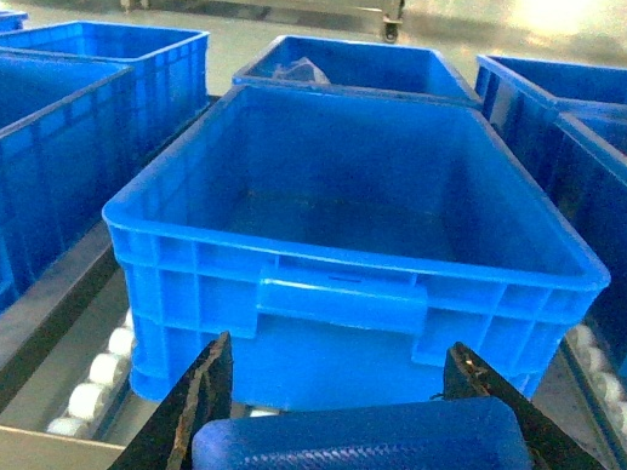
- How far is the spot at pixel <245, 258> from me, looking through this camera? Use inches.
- 11.6 inches.
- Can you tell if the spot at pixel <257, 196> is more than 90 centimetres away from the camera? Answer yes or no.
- No.
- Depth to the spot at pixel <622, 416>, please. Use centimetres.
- 42.6 centimetres.
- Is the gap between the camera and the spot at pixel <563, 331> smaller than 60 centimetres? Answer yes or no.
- Yes.
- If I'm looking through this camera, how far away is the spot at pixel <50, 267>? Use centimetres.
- 49.5 centimetres.
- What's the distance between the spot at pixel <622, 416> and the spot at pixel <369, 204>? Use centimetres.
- 40.3 centimetres.
